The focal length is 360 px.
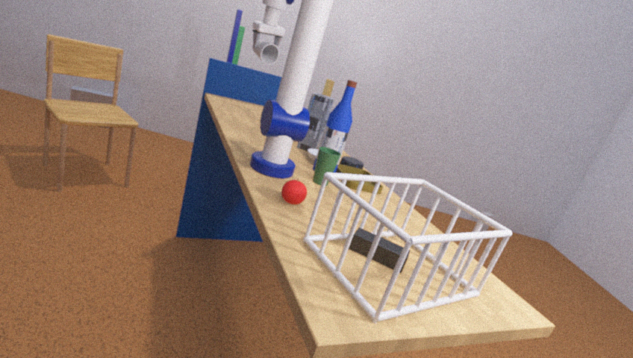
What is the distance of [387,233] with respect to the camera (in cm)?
84.8

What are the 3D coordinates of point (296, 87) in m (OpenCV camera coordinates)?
(-0.052, -0.238, 0.940)

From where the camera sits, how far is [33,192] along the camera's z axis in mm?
2105

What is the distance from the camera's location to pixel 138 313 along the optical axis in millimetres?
1522

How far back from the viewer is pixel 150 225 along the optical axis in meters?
2.138

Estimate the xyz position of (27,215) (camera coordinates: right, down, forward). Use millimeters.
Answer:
(-1520, 191, 1901)

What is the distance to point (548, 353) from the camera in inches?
83.54

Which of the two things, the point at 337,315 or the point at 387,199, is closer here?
the point at 337,315

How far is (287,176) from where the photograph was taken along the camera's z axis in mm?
1018

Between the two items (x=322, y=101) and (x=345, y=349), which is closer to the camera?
(x=345, y=349)

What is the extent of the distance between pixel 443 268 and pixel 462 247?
0.656 feet

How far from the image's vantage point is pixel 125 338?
1394 millimetres

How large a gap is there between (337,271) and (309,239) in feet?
0.341

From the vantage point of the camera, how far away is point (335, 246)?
0.741 m

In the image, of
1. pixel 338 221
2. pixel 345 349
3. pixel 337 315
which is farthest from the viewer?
pixel 338 221

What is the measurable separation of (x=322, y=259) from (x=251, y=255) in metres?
1.579

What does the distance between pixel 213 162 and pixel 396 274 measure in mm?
1644
